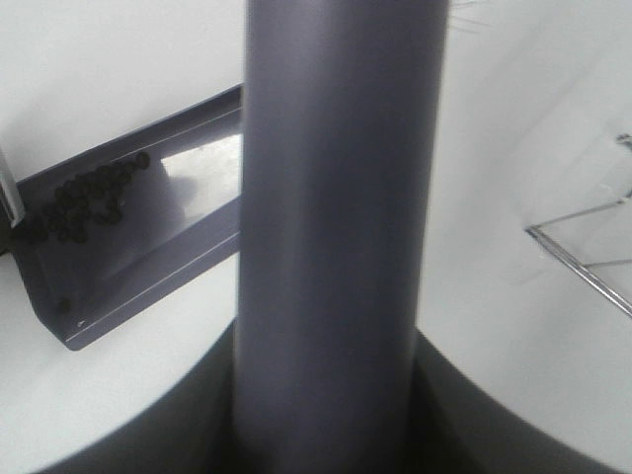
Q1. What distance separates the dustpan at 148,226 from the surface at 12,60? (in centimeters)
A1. Around 15.8 centimeters

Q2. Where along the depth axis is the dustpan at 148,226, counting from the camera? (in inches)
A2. Around 13.5 inches

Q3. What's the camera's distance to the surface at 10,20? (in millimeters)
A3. Around 360 millimeters

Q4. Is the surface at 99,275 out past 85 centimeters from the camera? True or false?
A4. False

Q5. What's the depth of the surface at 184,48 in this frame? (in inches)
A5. Around 13.5 inches

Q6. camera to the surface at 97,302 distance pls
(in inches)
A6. Around 13.5 inches

